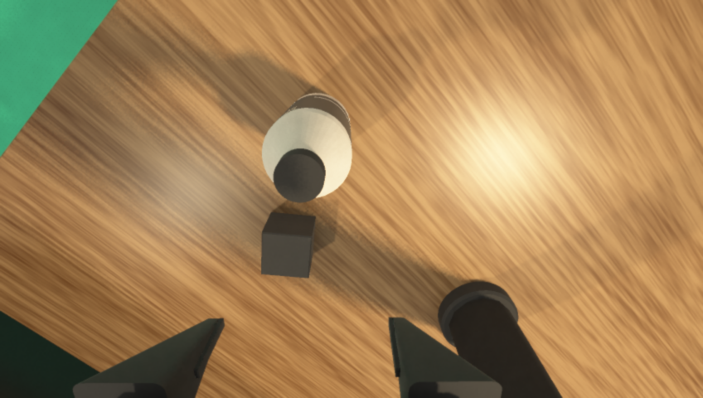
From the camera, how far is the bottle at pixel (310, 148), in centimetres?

Around 22.7 centimetres.

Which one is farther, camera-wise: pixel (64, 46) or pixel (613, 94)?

Pixel (64, 46).

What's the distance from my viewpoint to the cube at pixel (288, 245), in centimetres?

Around 35.3 centimetres.

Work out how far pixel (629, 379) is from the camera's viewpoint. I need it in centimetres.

Around 49.0 centimetres.

